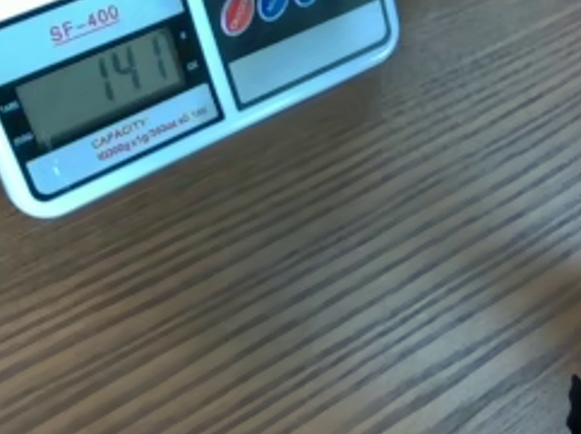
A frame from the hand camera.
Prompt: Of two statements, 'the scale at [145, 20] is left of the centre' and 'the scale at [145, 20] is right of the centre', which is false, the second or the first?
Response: The second.

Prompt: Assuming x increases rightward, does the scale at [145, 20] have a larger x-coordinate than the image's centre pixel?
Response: No.

